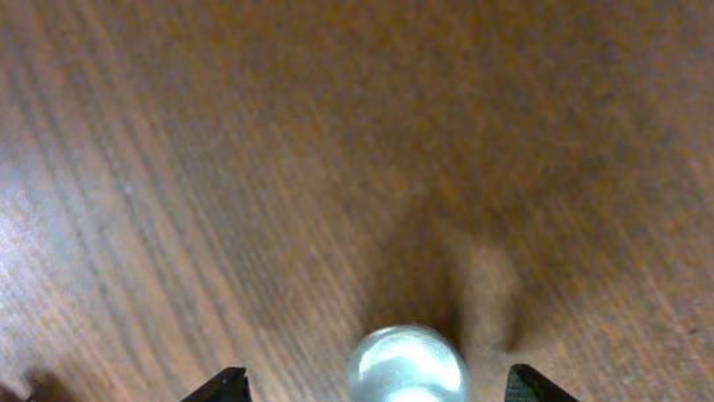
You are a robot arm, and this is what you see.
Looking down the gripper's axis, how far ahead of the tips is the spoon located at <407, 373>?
6 mm
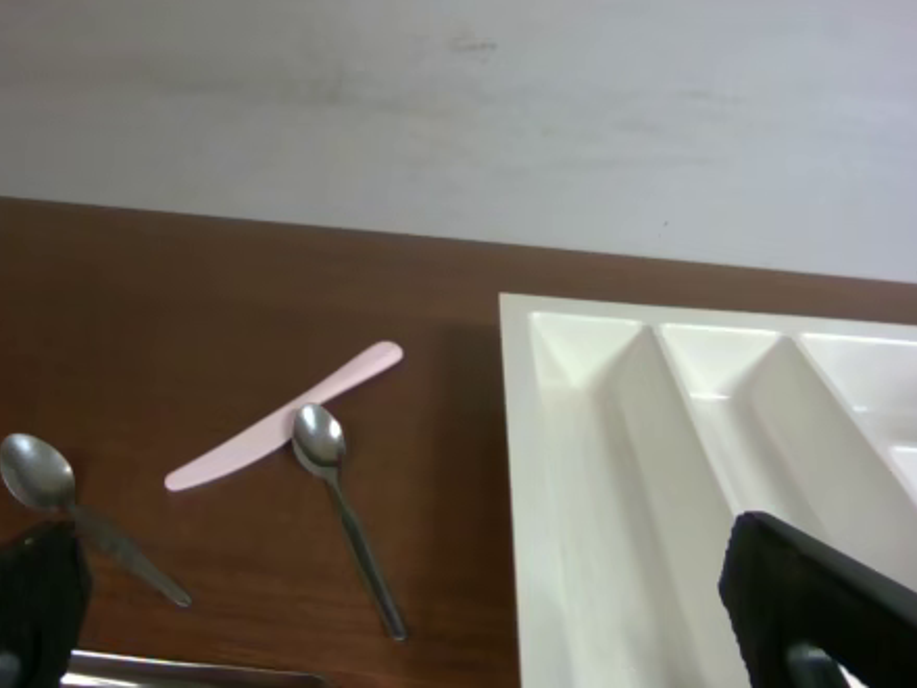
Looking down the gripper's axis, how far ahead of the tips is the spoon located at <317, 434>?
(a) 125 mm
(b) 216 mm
b
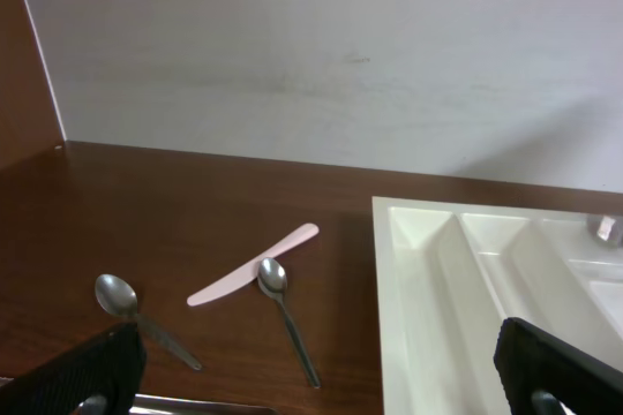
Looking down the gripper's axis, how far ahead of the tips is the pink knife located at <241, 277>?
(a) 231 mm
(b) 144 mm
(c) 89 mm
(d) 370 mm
a
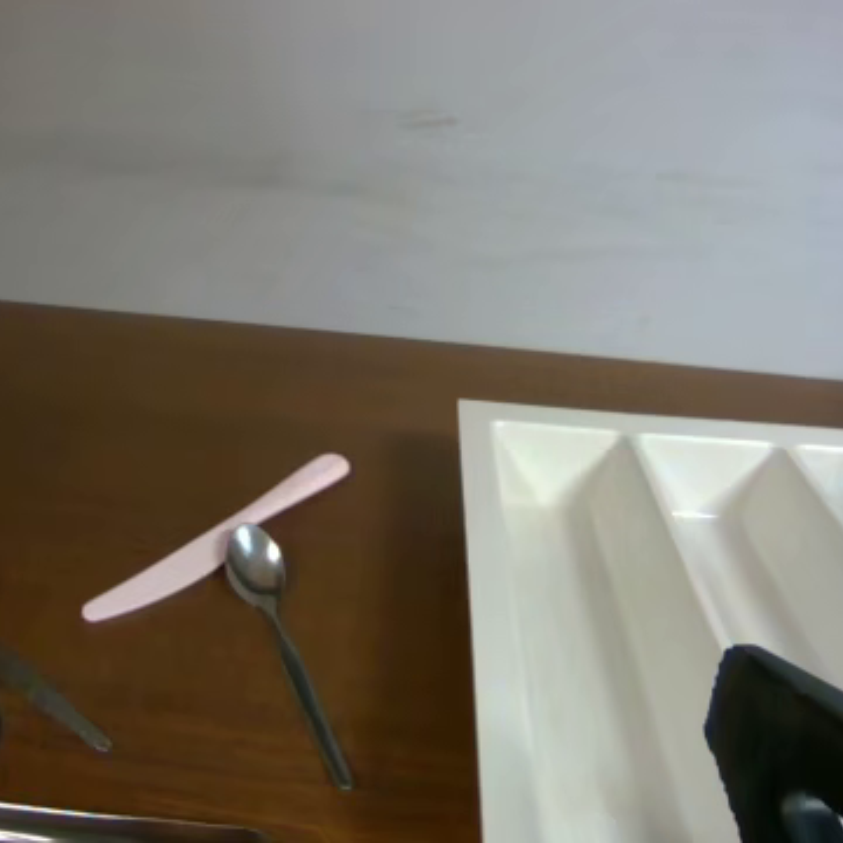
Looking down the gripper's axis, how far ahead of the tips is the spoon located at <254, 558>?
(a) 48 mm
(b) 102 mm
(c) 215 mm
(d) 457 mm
c
